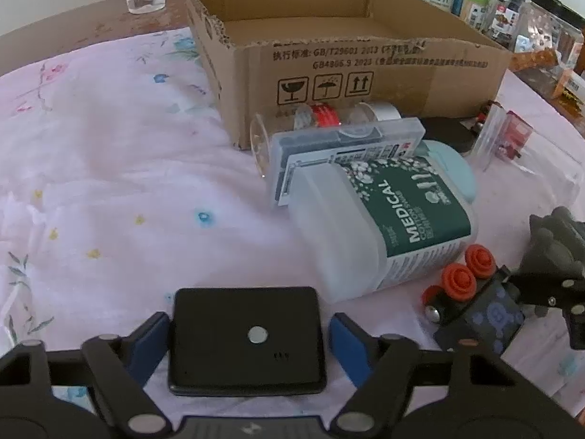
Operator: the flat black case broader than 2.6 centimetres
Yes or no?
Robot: yes
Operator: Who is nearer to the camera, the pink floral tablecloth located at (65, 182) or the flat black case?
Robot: In the comparison between the pink floral tablecloth and the flat black case, the closer to the camera is the flat black case.
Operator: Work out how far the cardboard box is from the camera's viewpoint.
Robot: The camera is separated from the cardboard box by 19.3 centimetres.
